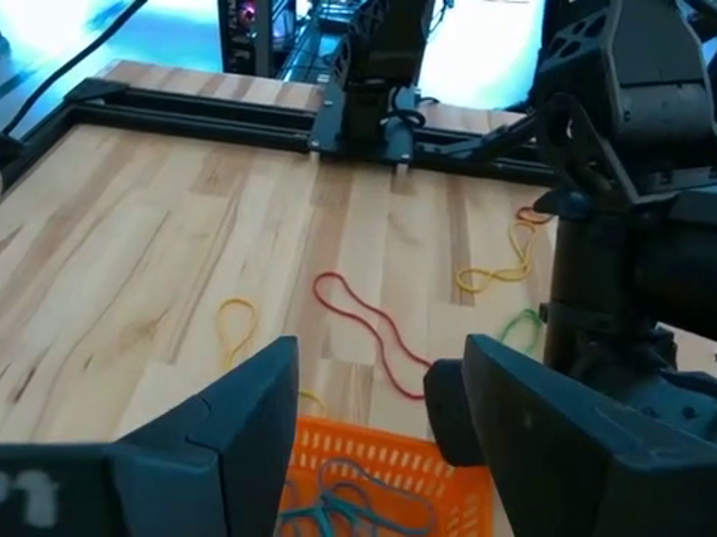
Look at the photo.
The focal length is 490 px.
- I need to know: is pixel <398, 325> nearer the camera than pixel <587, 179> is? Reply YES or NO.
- NO
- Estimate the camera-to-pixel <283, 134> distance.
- around 60.5cm
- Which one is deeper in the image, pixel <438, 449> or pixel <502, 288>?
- pixel <502, 288>
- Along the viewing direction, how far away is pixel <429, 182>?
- around 59.1cm
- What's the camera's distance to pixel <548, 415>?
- around 7.3cm
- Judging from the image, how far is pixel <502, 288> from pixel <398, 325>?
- around 11.9cm
